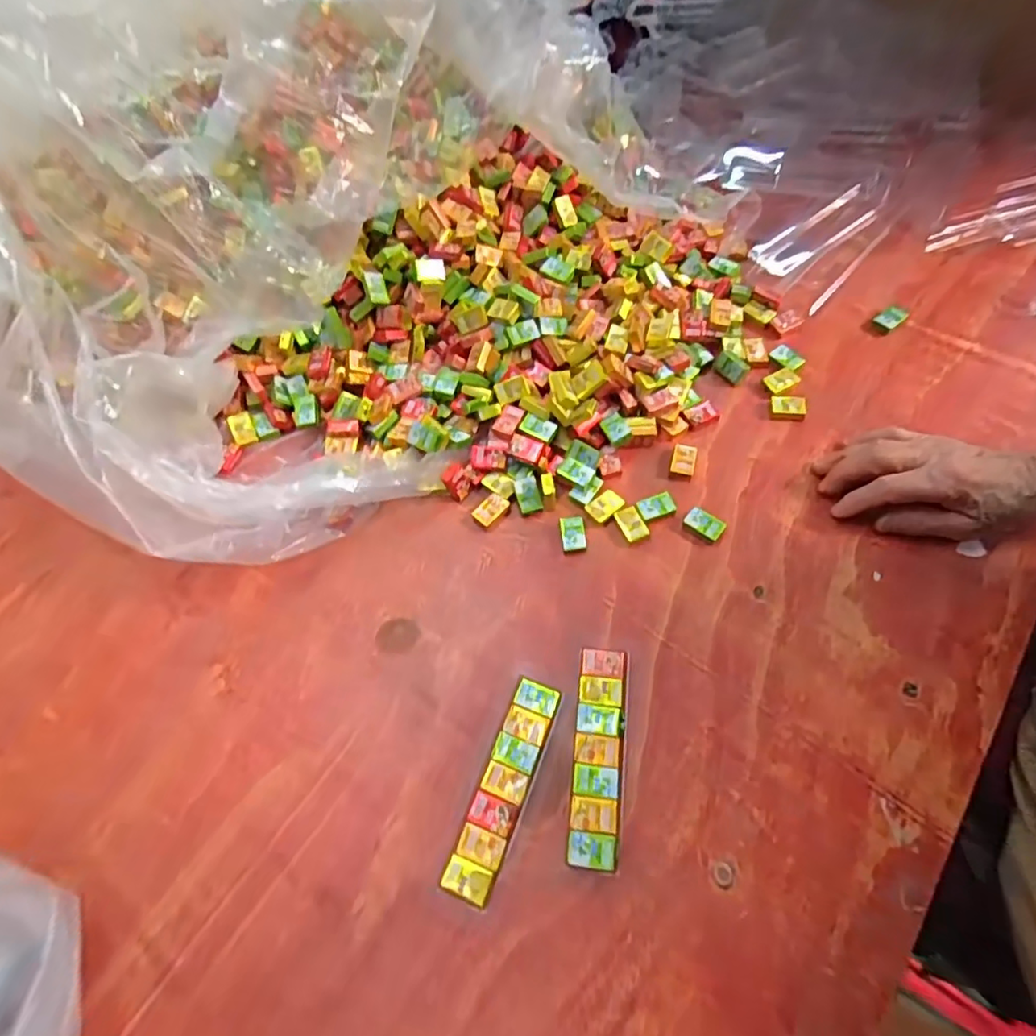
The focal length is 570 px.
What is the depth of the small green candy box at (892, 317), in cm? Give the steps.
Opposite edges: (876, 329), (903, 308)
Real span ≈ 2.9 cm
Span in the image = √((903 − 876)² + (329 − 308)²) = 34 px
Distance = focal length × real span / span in the image = 570 × 2.9 / 34 = 48.6 cm
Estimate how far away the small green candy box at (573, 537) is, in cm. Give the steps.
Opposite edges: (570, 516), (575, 552)
Real span ≈ 2.6 cm
Span in the image = √((575 − 570)² + (552 − 516)²) = 36 px
Distance = focal length × real span / span in the image = 570 × 2.6 / 36 = 41.2 cm
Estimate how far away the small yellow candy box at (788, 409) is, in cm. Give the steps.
Opposite edges: (769, 406), (807, 408)
Real span ≈ 3.0 cm
Span in the image = √((807 − 769)² + (408 − 406)²) = 38 px
Distance = focal length × real span / span in the image = 570 × 3.0 / 38 = 45.0 cm
